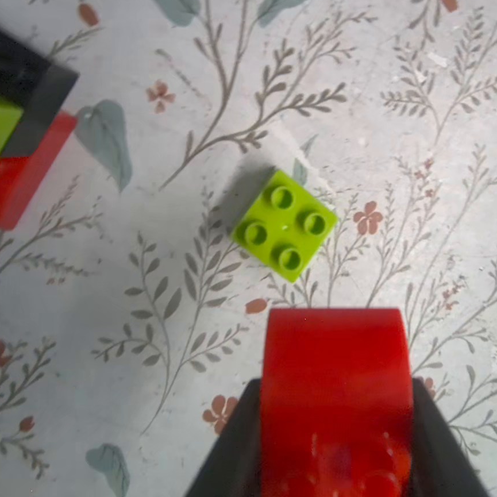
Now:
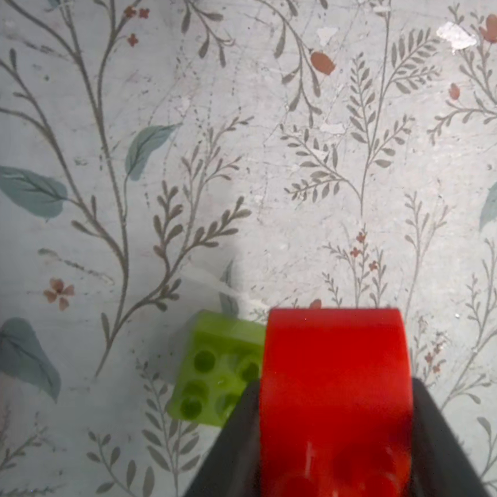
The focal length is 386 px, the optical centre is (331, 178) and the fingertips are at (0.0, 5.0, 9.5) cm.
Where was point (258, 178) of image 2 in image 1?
[363, 73]
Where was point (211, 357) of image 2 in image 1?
[289, 197]
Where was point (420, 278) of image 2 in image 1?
[462, 222]
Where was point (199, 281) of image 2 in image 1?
[282, 141]
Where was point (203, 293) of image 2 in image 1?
[282, 153]
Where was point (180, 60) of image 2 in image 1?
out of view
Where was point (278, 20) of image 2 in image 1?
out of view
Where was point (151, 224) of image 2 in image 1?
[261, 72]
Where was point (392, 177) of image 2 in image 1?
[470, 123]
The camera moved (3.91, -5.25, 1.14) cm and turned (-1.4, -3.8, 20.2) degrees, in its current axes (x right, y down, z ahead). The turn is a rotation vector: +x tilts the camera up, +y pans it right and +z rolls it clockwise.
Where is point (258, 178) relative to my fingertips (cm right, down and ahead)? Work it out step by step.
In image 1: (363, 73)
Lens distortion: small
With the camera's turn undone = (363, 73) rotated by (1.4, 3.8, -20.2) degrees = (348, 53)
Shift in y = 53 - 178 = -125 px
Pixels from centre = 53 - 178 = -125 px
Depth = (focal length * move down - pixels from centre * move ahead) / shift = (386 * (-5.25) - (-125) * 1.14) / (-125) = (-2026.5 - (-142.5)) / (-125) = -1884 / (-125) = 15.1 cm
Right of the camera = (x - centre x) * depth / focal length = (258 - 331) * 15.1 / 386 = -2.9 cm
Down from the camera = (y - centre y) * depth / focal length = (178 - 178) * 15.1 / 386 = 0.0 cm
From the fingertips = (right, down, depth) - fingertips = (-2.9, 0.0, 15.1) - (0.0, 5.0, 9.5) = (-2.9, -5.0, 5.6) cm
Would the fingertips close on that exact spot? no
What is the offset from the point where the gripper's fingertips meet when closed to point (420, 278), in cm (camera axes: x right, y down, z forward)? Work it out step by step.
In image 1: (462, 222)
Lens distortion: small
With the camera's turn undone = (462, 222) rotated by (1.4, 3.8, -20.2) degrees = (496, 160)
Shift in y = 160 - 278 = -118 px
Pixels from centre = 160 - 178 = -18 px
Depth = (focal length * move down - pixels from centre * move ahead) / shift = (386 * (-5.25) - (-18) * 1.14) / (-118) = (-2026.5 - (-20.52)) / (-118) = -2005.98 / (-118) = 17.0 cm
Right of the camera: about 3.9 cm
Down from the camera: about 4.1 cm
From the fingertips = (right, down, depth) - fingertips = (3.9, 4.1, 17.0) - (0.0, 5.0, 9.5) = (3.9, -0.9, 7.5) cm
Would the fingertips close on that exact spot? no
